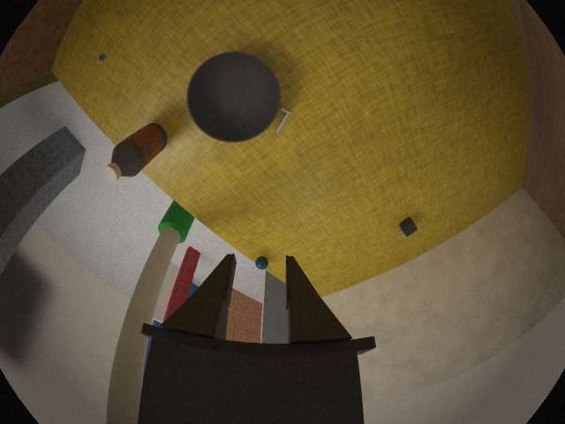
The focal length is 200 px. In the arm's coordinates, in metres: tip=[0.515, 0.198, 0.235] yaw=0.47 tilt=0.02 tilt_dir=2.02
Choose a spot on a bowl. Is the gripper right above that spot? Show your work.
Bowl: pixel (233, 96)
Spot straight below the gripper: (275, 120)
Offset right in the image ≈ -0.074 m
Offset up in the image ≈ 0.048 m
Image right, in the arm's axes = (cos(yaw), sin(yaw)) = (cos(0.47), sin(0.47)) = (0.892, 0.453)
Image up, in the arm's axes = (-sin(yaw), cos(yaw)) = (-0.453, 0.892)
Move = offset right × image right + offset up × image up = -0.074 × (0.892, 0.453) + 0.048 × (-0.453, 0.892) = (-0.088, 0.009) m
Goal = tip + move = (0.515, 0.198) + (-0.088, 0.009) = (0.427, 0.207) m
Distance to move = √((-0.088)² + 0.009²) = 0.088 m
Lined up (within 0.02 m)? 0.088 ≥ 0.02, so no
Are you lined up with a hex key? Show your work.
Hex key: pixel (283, 118)
Spot straight below the gripper: (275, 120)
Offset right in the image ≈ 0.014 m
Offset up in the image ≈ 0.006 m
Image right, in the arm's axes = (cos(yaw), sin(yaw)) = (cos(0.47), sin(0.47)) = (0.892, 0.453)
Image up, in the arm's axes = (-sin(yaw), cos(yaw)) = (-0.453, 0.892)
Move = offset right × image right + offset up × image up = 0.014 × (0.892, 0.453) + 0.006 × (-0.453, 0.892) = (0.010, 0.012) m
Goal = tip + move = (0.515, 0.198) + (0.010, 0.012) = (0.525, 0.210) m
Distance to move = √(0.010² + 0.012²) = 0.016 m
Lined up (within 0.02 m)? 0.016 < 0.02, so yes
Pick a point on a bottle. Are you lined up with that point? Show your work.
Bottle: pixel (136, 152)
Spot straight below the gripper: (275, 120)
Offset right in the image ≈ -0.227 m
Offset up in the image ≈ -0.006 m
Image right, in the arm's axes = (cos(yaw), sin(yaw)) = (cos(0.47), sin(0.47)) = (0.892, 0.453)
Image up, in the arm's axes = (-sin(yaw), cos(yaw)) = (-0.453, 0.892)
Move = offset right × image right + offset up × image up = -0.227 × (0.892, 0.453) + (-0.006) × (-0.453, 0.892) = (-0.200, -0.108) m
Goal = tip + move = (0.515, 0.198) + (-0.200, -0.108) = (0.315, 0.090) m
Distance to move = √((-0.200)² + (-0.108)²) = 0.227 m
Lined up (within 0.02 m)? 0.227 ≥ 0.02, so no
